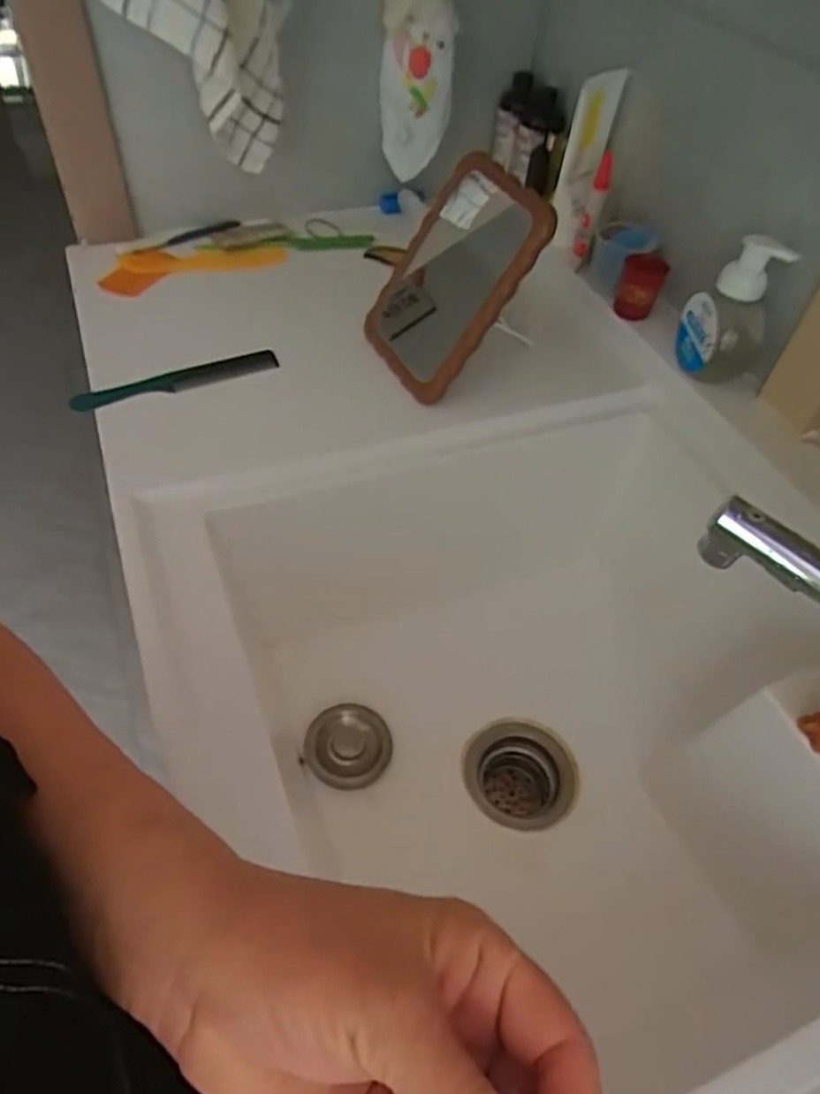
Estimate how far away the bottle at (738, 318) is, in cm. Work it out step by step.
Opposite edges: (763, 235), (697, 380)
True size ≈ 15.5 cm
Size in the image = √((763 - 697)² + (380 - 235)²) = 159 px
Focal length ≈ 700 px
Depth = focal length × true size / size in the image = 700 × 15.5 / 159 = 68.2 cm
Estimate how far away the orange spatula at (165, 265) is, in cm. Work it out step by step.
Opposite edges: (98, 282), (282, 248)
True size ≈ 22.7 cm
Size in the image = √((282 - 98)² + (282 - 248)²) = 187 px
Depth = focal length × true size / size in the image = 700 × 22.7 / 187 = 85.0 cm
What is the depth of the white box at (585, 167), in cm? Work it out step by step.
Opposite edges: (610, 69), (554, 245)
True size ≈ 21.7 cm
Size in the image = √((610 - 554)² + (245 - 69)²) = 185 px
Depth = focal length × true size / size in the image = 700 × 21.7 / 185 = 82.1 cm
